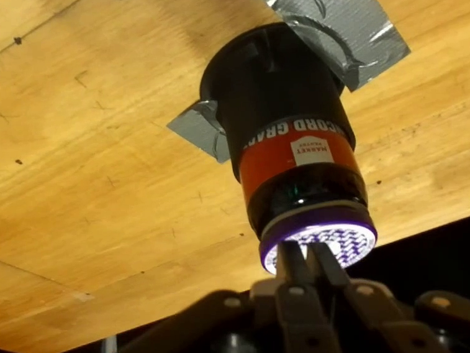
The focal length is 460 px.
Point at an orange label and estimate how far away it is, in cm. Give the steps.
Location: (303, 141)
Endpoints: (239, 169), (346, 138)
Size in pixels = √((346 - 239)² + (169 - 138)²) = 111 px
True size ≈ 6.5 cm
Distance from the camera = focal length × true size / size in pixels = 460 × 6.5 / 111 = 26.9 cm
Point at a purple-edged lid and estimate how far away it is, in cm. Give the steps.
Location: (336, 225)
Endpoints: (260, 242), (376, 232)
Size in pixels = √((376 - 260)² + (242 - 232)²) = 116 px
True size ≈ 6.2 cm
Distance from the camera = focal length × true size / size in pixels = 460 × 6.2 / 116 = 24.6 cm
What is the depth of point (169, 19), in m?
0.275
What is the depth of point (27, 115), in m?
0.325
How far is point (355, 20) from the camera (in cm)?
29.2
